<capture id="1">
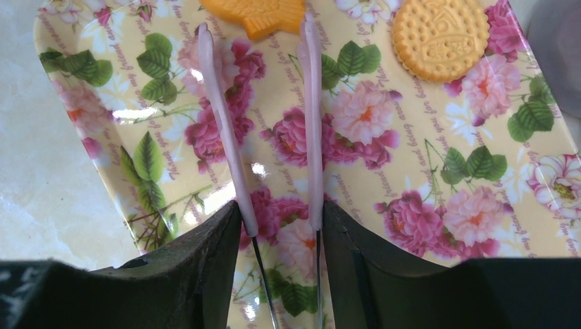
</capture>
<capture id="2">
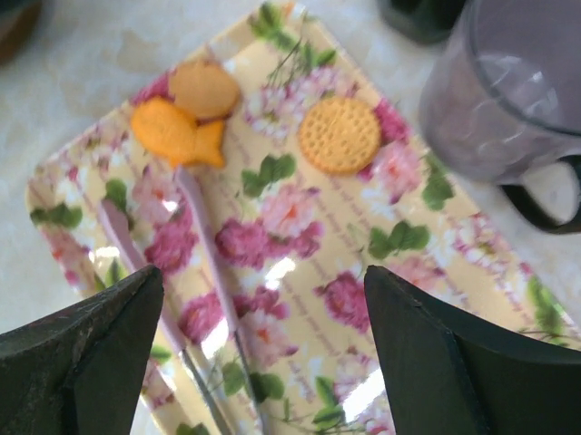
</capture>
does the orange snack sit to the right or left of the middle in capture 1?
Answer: right
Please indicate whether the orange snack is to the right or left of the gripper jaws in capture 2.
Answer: left
